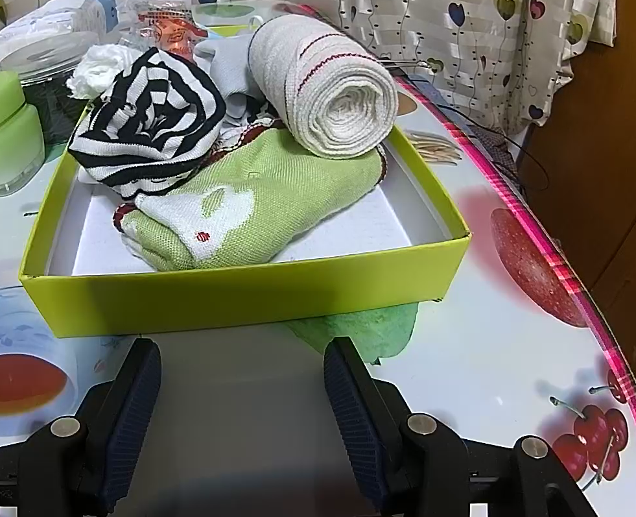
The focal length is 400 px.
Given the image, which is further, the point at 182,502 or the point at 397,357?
the point at 397,357

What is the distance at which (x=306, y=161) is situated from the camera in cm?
14.6

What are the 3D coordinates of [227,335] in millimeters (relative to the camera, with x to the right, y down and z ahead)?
(-30, 26, 131)

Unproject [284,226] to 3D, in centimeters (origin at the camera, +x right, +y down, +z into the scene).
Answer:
(-1.1, -1.0, 12.7)

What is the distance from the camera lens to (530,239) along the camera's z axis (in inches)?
7.38

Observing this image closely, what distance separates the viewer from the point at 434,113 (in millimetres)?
280

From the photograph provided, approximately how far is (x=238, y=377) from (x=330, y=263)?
1.81 inches

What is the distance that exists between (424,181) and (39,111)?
0.214 m

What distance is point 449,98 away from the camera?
30.59 inches

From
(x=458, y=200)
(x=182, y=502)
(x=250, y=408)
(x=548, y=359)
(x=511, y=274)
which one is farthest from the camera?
(x=458, y=200)

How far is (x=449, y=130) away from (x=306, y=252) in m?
0.171

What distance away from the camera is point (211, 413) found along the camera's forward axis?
111 mm

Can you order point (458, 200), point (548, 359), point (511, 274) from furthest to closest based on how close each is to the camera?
point (458, 200) → point (511, 274) → point (548, 359)

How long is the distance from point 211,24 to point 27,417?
47.3cm

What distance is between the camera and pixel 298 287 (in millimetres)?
122

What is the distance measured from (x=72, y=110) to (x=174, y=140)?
13.3 cm

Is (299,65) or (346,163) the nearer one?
(299,65)

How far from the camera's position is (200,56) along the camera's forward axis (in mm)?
196

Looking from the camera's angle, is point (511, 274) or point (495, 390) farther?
point (511, 274)

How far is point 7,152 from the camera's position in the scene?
15.3 cm

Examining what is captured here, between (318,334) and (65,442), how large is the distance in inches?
3.55

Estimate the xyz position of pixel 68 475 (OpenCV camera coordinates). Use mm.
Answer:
(-44, 42, 56)

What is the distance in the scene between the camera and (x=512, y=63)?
75.9 cm
